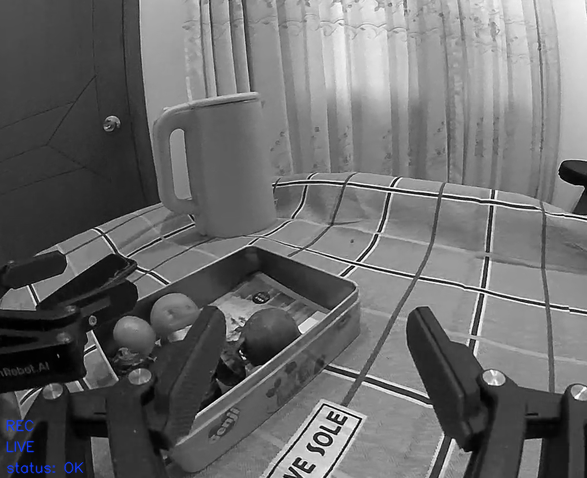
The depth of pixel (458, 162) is 1415 millimetres.
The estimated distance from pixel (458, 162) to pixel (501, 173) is 548 millimetres.
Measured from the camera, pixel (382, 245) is 420 millimetres away.
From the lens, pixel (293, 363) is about 213 millimetres away.
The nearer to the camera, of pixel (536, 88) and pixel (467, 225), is pixel (467, 225).
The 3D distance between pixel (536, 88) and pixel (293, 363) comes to 2281 millimetres.
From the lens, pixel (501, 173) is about 1681 millimetres away.
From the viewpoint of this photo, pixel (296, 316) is 310 millimetres away.
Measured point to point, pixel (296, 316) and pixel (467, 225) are 257 millimetres apart.
